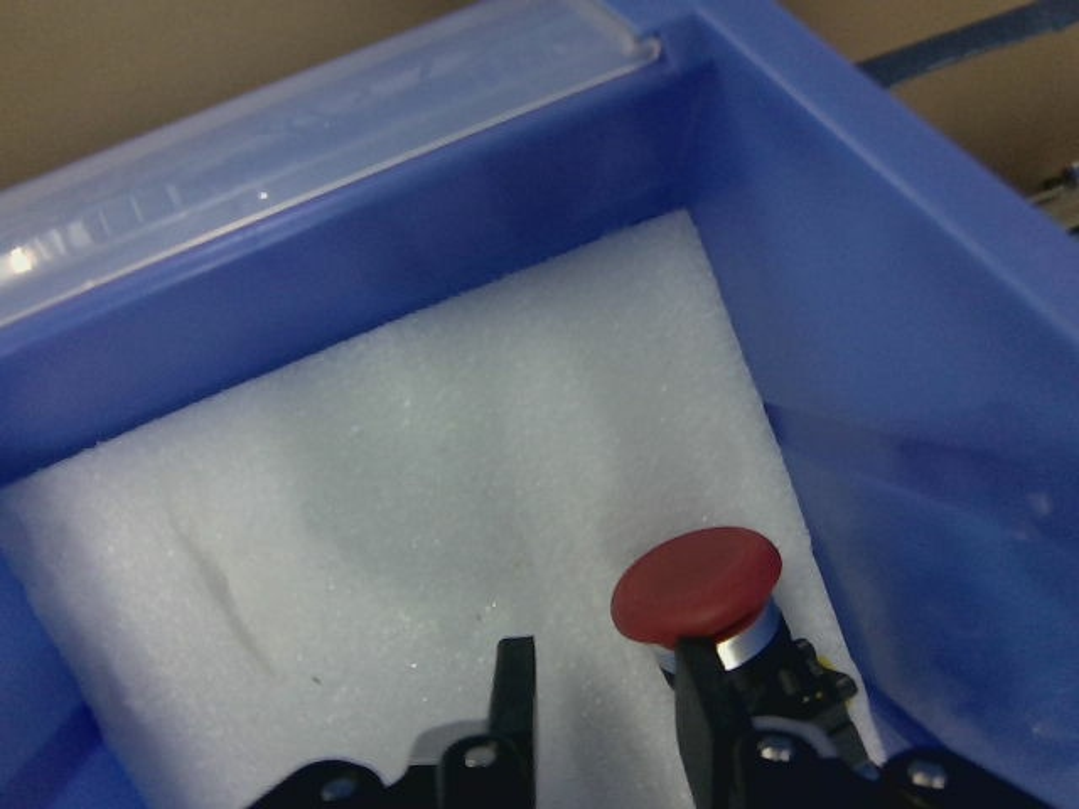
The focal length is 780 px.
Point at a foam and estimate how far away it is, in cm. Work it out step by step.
Pixel: (279, 577)
Edges: (109, 736), (782, 468)
Size in the image = √((782 − 109)² + (736 − 468)²) = 724 px
Actual size ≈ 17.2 cm
Depth = focal length × actual size / size in the image = 780 × 17.2 / 724 = 18.5 cm
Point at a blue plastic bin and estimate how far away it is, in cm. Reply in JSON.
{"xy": [901, 295], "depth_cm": 11.7}
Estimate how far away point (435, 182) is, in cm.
14.4
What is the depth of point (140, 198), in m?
0.14
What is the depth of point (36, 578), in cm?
17.7
